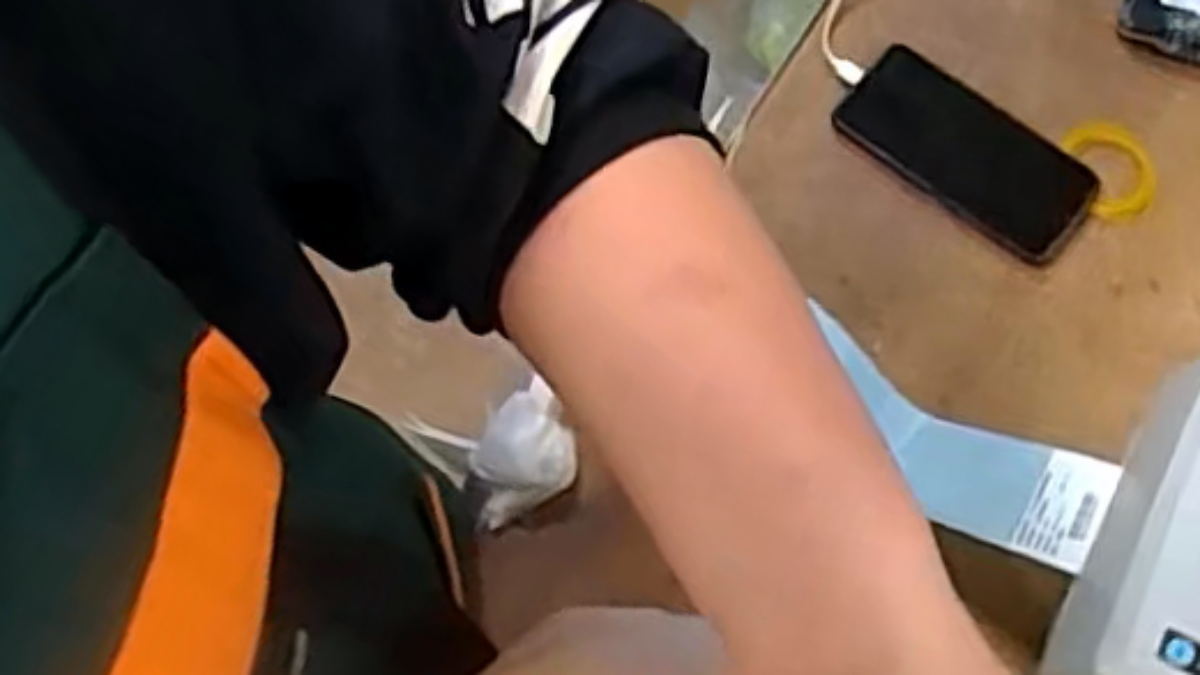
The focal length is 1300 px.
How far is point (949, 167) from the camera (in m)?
0.81
